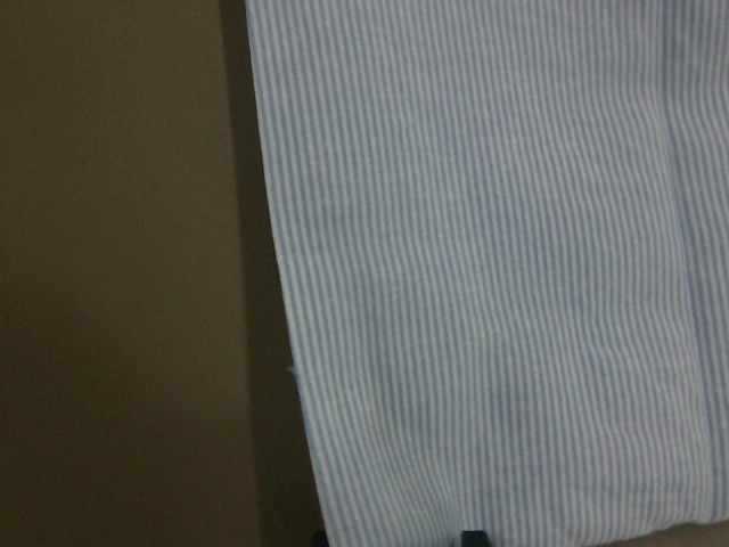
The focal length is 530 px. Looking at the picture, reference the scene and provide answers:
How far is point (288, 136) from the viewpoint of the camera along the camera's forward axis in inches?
5.90

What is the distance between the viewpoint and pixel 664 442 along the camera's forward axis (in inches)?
6.30

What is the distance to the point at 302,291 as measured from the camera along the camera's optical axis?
149 millimetres

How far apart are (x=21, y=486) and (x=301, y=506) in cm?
7.5

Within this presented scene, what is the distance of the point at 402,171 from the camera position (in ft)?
0.506

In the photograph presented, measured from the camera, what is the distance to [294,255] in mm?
149

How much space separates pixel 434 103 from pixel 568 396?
0.096 m

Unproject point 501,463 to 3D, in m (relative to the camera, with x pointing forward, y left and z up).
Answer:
(0.156, -0.040, -0.055)

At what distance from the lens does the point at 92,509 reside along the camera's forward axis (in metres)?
0.143

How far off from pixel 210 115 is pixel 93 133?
33mm

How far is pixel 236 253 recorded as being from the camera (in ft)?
0.506

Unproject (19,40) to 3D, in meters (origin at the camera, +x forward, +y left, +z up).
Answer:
(0.150, 0.099, 0.067)

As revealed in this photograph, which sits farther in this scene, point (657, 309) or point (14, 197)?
point (657, 309)

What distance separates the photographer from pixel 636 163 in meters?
0.168

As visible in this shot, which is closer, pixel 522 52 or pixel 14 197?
pixel 14 197

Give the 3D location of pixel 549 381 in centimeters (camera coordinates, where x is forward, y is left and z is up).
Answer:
(15.6, -5.4, -3.1)

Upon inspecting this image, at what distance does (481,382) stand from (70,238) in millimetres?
124

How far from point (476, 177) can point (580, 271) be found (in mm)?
43

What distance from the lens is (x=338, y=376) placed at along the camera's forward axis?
0.487ft

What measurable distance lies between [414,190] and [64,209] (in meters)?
0.099
